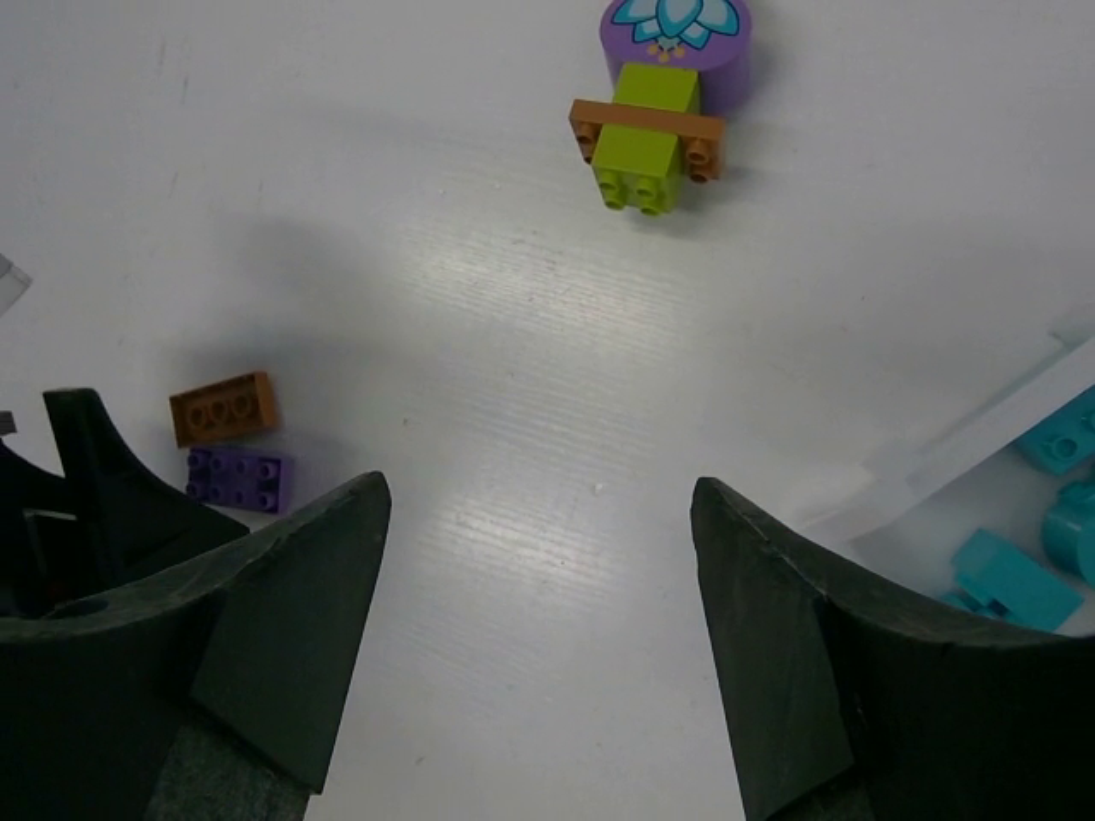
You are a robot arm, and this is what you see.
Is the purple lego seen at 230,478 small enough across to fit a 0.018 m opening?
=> no
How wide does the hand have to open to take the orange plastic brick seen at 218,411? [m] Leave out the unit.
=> 0.032
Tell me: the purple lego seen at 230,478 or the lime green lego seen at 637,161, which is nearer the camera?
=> lime green lego
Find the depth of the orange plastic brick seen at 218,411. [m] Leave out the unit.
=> 0.380
